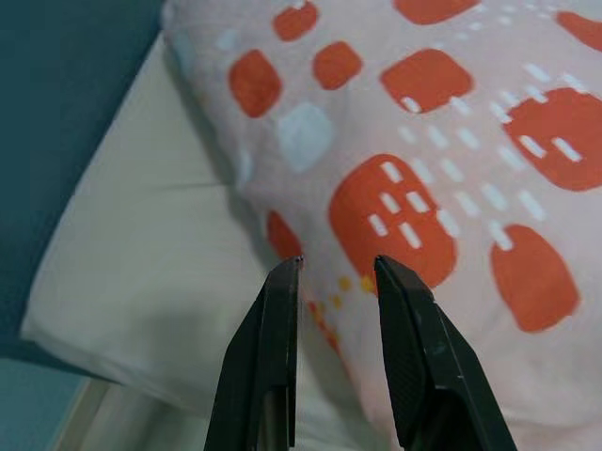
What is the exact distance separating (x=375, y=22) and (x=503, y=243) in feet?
0.61

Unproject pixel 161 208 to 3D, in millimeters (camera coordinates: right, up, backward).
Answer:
(-158, 16, -433)

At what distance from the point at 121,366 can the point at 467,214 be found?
34.6 cm

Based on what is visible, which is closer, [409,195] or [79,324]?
[409,195]

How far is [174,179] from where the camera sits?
0.45m

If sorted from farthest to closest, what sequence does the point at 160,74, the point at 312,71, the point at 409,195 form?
the point at 160,74
the point at 312,71
the point at 409,195

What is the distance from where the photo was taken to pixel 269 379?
6.9 centimetres

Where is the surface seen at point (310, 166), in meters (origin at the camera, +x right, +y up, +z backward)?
(0.006, 0.036, -0.251)

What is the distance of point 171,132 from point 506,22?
37.4 cm

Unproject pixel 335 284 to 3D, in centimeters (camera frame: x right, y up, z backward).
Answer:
(2.0, -3.6, -22.3)

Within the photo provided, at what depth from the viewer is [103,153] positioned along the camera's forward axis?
1.580ft

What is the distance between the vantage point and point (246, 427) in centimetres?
6.3

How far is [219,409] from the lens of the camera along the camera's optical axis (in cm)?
6.6

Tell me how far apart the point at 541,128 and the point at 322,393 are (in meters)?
0.25

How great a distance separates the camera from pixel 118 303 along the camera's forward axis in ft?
1.29

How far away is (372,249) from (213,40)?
0.26 m

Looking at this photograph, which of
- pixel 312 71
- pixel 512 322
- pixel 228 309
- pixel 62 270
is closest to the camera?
pixel 512 322

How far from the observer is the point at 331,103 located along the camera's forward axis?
258 mm

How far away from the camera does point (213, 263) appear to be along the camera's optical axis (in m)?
0.39

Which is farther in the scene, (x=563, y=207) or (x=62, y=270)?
(x=62, y=270)

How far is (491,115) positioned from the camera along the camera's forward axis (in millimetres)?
216

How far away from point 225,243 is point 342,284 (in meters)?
0.20

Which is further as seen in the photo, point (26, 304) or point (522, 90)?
point (26, 304)
